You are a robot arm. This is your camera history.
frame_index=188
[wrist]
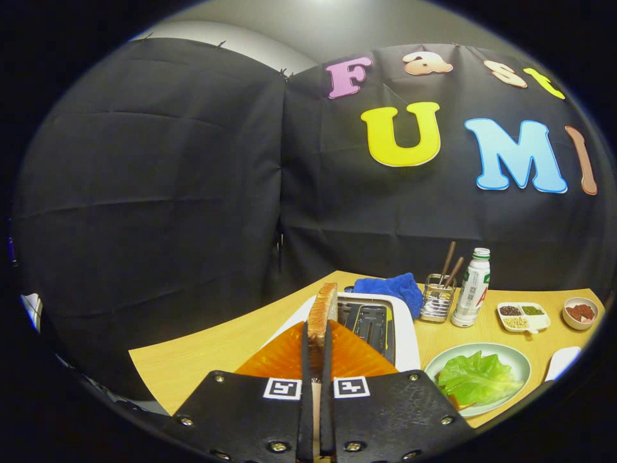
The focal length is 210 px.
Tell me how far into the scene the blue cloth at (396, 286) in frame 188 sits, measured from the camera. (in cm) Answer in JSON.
{"answer_cm": 47.5}
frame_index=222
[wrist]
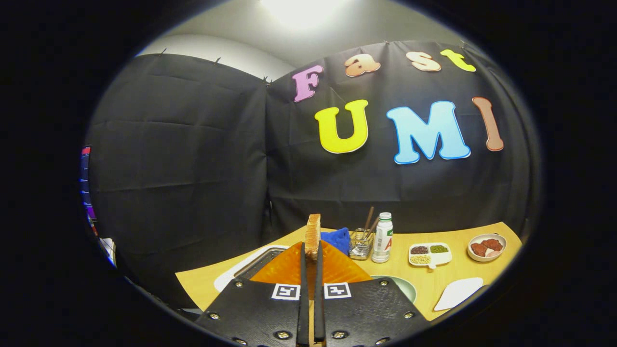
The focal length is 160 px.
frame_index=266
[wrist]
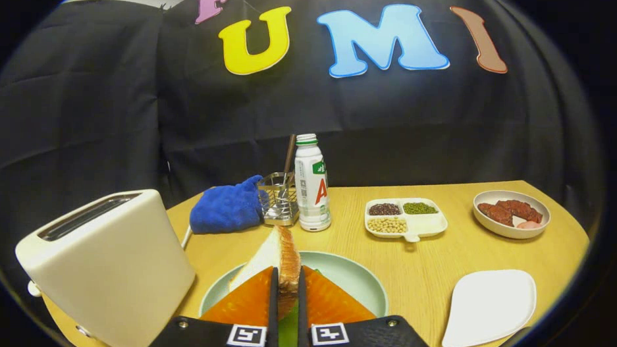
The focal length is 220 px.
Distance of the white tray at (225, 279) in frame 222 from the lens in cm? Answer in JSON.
{"answer_cm": 17.9}
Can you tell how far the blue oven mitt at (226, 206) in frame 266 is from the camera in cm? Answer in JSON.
{"answer_cm": 43.6}
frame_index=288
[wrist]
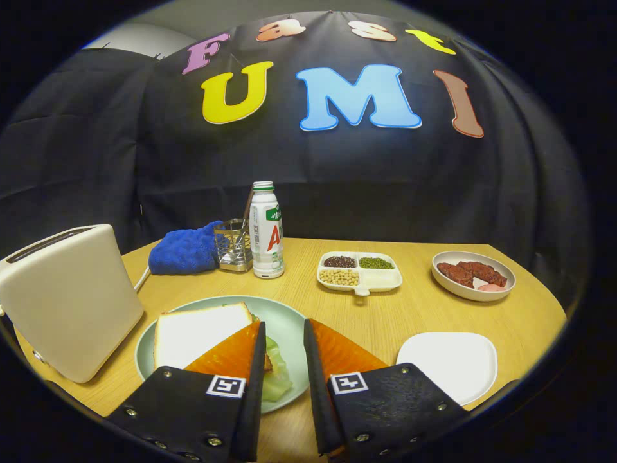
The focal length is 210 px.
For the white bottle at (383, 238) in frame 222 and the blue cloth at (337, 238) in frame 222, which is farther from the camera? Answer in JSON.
{"answer": "blue cloth"}
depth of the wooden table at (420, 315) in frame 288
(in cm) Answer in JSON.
{"answer_cm": 26.1}
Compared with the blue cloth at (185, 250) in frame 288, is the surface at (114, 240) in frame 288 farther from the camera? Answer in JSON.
{"answer": false}
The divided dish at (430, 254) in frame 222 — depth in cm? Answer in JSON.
{"answer_cm": 36.4}
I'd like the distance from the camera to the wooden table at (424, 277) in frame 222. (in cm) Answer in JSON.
{"answer_cm": 27.6}
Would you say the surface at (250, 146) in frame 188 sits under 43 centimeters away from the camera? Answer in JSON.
{"answer": false}
